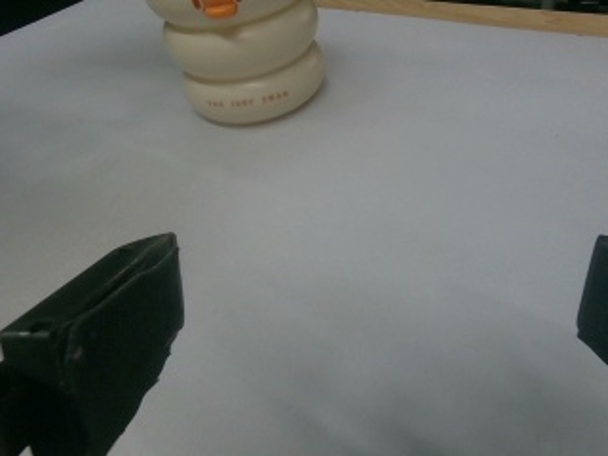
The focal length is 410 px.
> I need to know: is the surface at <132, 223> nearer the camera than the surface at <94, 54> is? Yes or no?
Yes
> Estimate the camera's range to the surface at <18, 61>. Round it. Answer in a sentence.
It's about 45 cm away.
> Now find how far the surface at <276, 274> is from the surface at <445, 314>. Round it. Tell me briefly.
Estimated: 8 cm.
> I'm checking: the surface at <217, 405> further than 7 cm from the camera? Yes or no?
Yes
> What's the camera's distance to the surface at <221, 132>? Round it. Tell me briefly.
Close to 29 cm.
